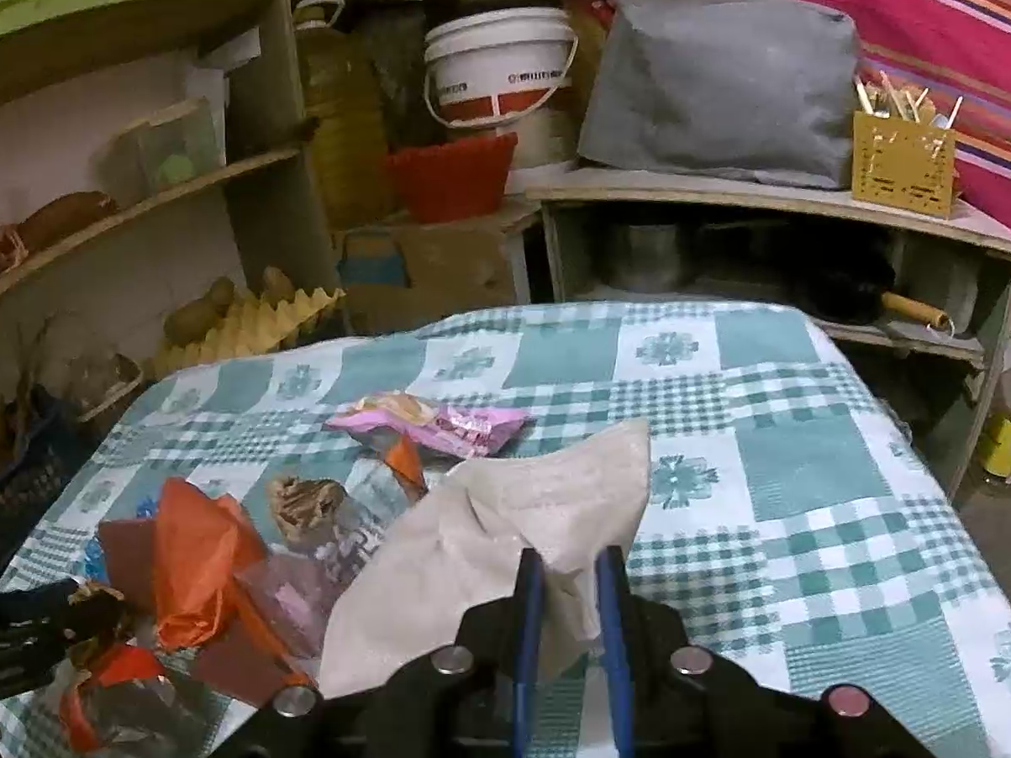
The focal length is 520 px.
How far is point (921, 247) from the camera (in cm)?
67.2
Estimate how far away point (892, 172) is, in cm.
55.3
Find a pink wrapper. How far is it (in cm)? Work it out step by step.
Location: (451, 430)
Endpoints: (339, 412), (511, 436)
Size in pixels = √((511 - 339)² + (436 - 412)²) = 174 px
Physical size ≈ 10.8 cm
Depth = focal length · physical size / size in pixels = 520 · 10.8 / 174 = 32.3 cm
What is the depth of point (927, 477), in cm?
24.9
